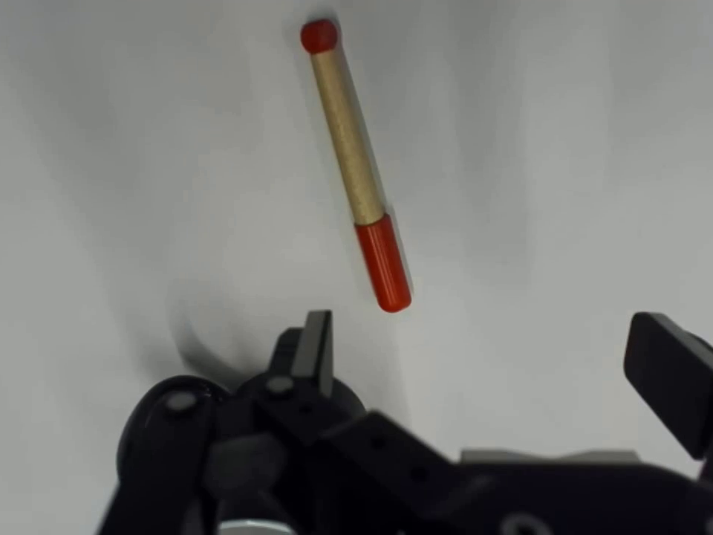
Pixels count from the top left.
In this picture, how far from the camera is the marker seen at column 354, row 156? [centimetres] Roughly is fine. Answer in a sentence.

Along the camera's viewing axis, the marker seen at column 354, row 156 is 23 cm out.

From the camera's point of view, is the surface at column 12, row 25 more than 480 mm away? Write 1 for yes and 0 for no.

0

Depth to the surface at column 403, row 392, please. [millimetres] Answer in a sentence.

From the lens, the surface at column 403, row 392 is about 297 mm away.

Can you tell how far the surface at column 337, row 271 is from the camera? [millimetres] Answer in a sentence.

From the lens, the surface at column 337, row 271 is about 268 mm away.

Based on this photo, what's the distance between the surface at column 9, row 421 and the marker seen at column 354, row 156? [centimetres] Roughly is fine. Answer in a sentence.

The direct distance between the surface at column 9, row 421 and the marker seen at column 354, row 156 works out to 26 cm.

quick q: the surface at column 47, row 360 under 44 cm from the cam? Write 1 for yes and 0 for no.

1

